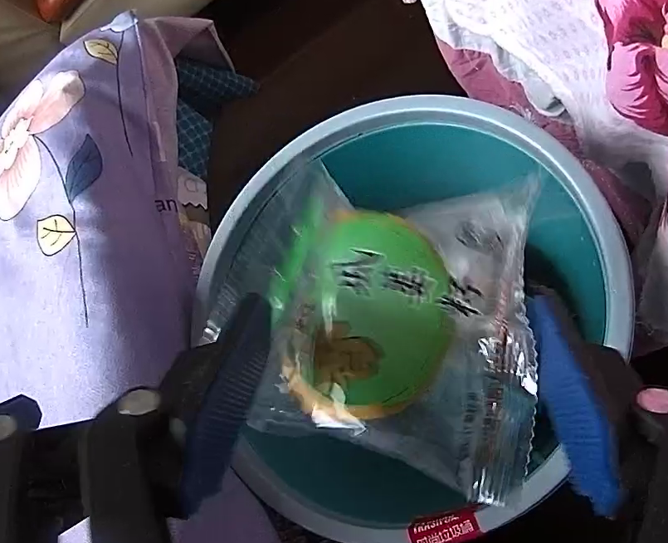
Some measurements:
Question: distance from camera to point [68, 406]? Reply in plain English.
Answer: From the lens, point [68, 406] is about 255 millimetres away.

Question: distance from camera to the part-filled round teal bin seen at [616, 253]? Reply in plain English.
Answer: From the lens, the part-filled round teal bin seen at [616, 253] is about 199 millimetres away.

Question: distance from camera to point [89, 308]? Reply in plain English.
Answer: From the lens, point [89, 308] is about 267 millimetres away.

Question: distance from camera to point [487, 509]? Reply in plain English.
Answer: From the lens, point [487, 509] is about 196 millimetres away.

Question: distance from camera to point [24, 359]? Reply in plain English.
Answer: From the lens, point [24, 359] is about 289 millimetres away.

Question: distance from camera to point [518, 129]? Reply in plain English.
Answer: From the lens, point [518, 129] is about 235 millimetres away.

